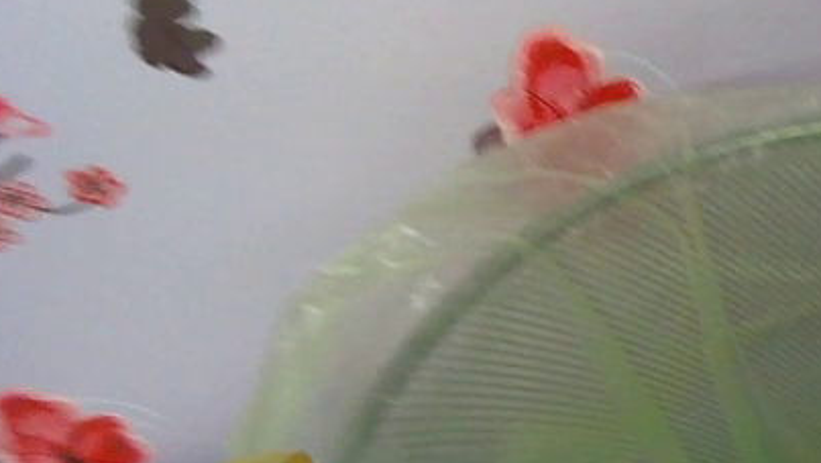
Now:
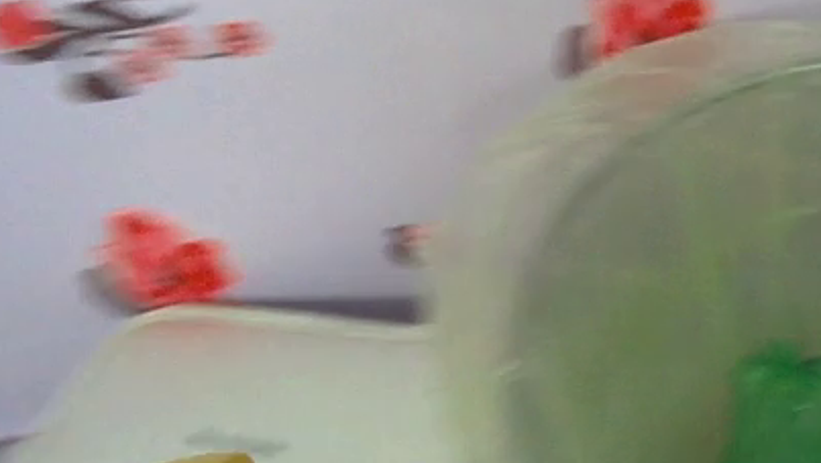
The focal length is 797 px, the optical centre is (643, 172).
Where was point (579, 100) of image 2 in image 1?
[420, 218]
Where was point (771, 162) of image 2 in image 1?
[696, 270]
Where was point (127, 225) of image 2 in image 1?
[1, 412]
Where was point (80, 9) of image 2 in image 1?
out of view
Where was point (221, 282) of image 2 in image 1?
[127, 462]
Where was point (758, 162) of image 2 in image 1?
[680, 272]
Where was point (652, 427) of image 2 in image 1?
out of view
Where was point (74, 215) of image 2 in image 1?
out of view
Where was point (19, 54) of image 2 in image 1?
out of view
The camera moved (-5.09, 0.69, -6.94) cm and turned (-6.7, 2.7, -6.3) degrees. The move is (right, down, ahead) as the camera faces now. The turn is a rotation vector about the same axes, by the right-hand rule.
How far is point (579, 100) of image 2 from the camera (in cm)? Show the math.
Match in image 1: (420, 218)
Lens distortion: small
With the camera's turn undone = (420, 218) rotated by (6.7, -2.7, 6.3) degrees = (380, 98)
Disparity in x = 380 - 579 = -199 px
Pixels from centre = 380 - 643 = -263 px
Depth = (focal length × move right - pixels from centre × move ahead) / disparity = (797 × (-5.09) - (-263) × (-6.94)) / (-199) = (-4056.73 - 1825.22) / (-199) = -5881.95 / (-199) = 29.6 cm
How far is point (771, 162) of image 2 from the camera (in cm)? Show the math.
Match in image 1: (696, 270)
Lens distortion: small
With the camera's turn undone = (696, 270) rotated by (6.7, -2.7, 6.3) degrees = (652, 179)
Disparity in x = 652 - 771 = -119 px
Pixels from centre = 652 - 643 = 9 px
Depth = (focal length × move right - pixels from centre × move ahead) / disparity = (797 × (-5.09) - 9 × (-6.94)) / (-119) = (-4056.73 - (-62.46)) / (-119) = -3994.27 / (-119) = 33.6 cm
